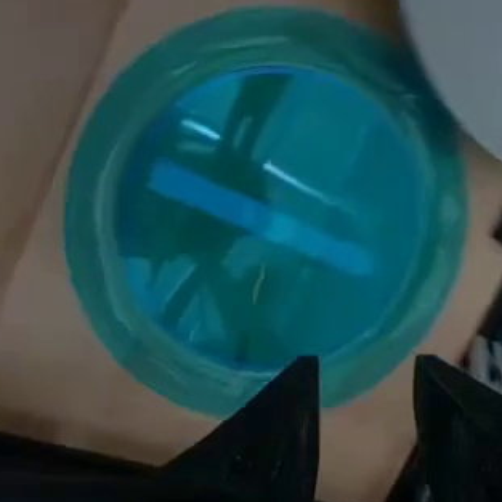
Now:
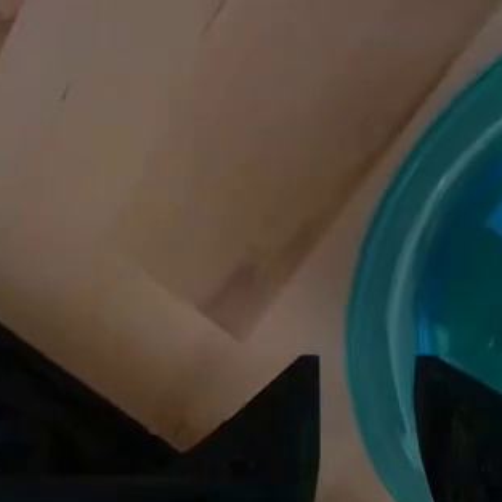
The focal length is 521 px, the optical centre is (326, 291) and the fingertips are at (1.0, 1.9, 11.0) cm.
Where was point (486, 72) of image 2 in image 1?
[118, 84]
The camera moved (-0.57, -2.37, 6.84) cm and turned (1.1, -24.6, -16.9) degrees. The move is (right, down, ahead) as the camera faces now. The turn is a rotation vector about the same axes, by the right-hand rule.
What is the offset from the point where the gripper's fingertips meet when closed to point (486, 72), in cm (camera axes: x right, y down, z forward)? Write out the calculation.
Match in image 1: (118, 84)
Lens distortion: small
Without the rotation = (118, 84) rotated by (-1.1, 24.6, 16.9) degrees = (412, 88)
Disparity in x = 412 - 486 = -74 px
Pixels from centre = 412 - 326 = 86 px
Depth = (focal length * move right - pixels from centre * move ahead) / disparity = (521 * (-0.57) - 86 * 6.84) / (-74) = (-296.97 - 588.24) / (-74) = -885.21 / (-74) = 12.0 cm
Right of the camera = (x - centre x) * depth / focal length = (486 - 326) * 12.0 / 521 = 3.7 cm
Down from the camera = (y - centre y) * depth / focal length = (72 - 291) * 12.0 / 521 = -5.0 cm
From the fingertips = (right, down, depth) - fingertips = (3.7, -5.0, 12.0) - (1.0, 1.9, 11.0) = (2.7, -6.9, 1.0) cm
Between the fingers? no
